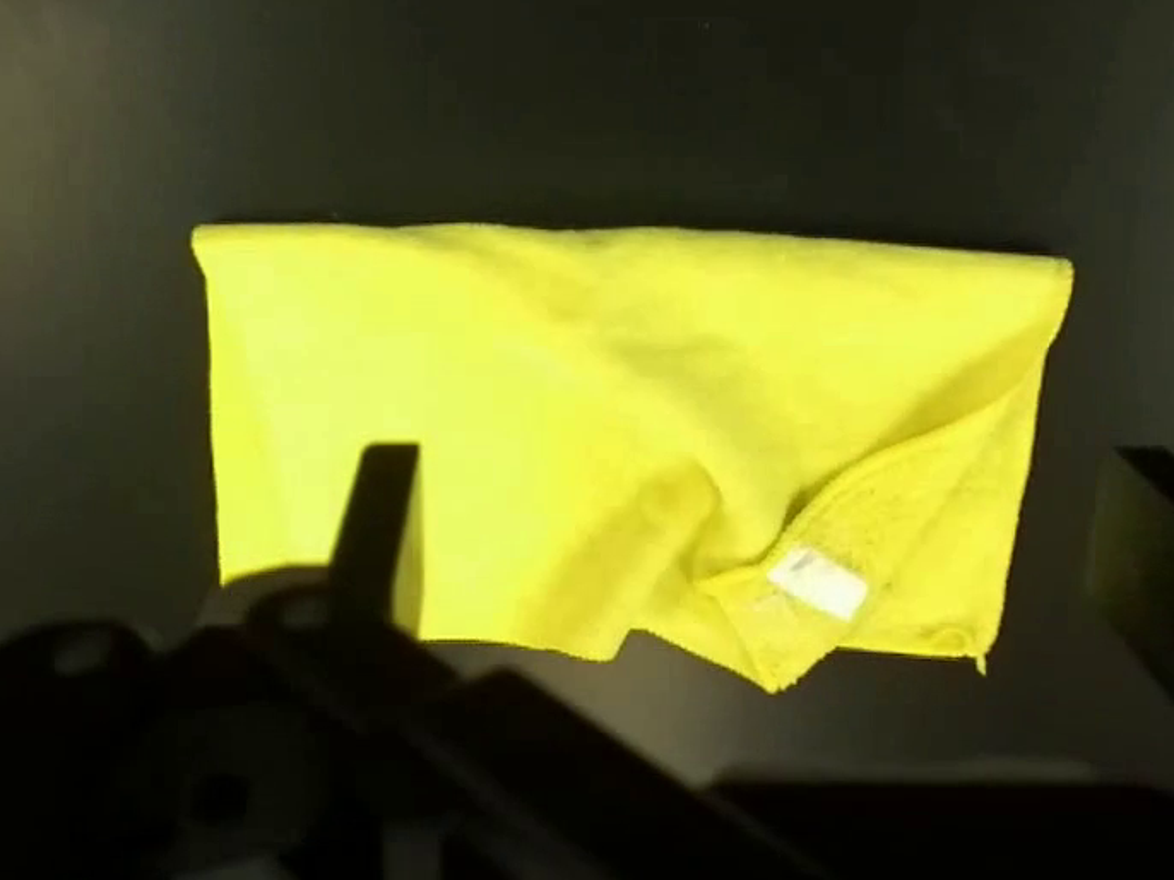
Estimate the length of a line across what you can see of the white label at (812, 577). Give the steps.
Physical span: about 3.7 cm
Endpoints: (778, 559), (862, 605)
Span in the image = sqrt((862 - 778)^2 + (605 - 559)^2) = 96 px
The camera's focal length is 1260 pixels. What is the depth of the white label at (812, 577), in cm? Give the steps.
Depth = focal length * physical span / span in the image = 1260 * 3.7 / 96 = 48.6 cm
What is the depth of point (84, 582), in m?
0.564
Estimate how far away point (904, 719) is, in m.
0.509
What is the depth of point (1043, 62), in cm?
41.8
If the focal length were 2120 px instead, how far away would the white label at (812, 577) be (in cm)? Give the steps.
Depth = focal length * physical span / span in the image = 2120 * 3.7 / 96 = 81.7 cm
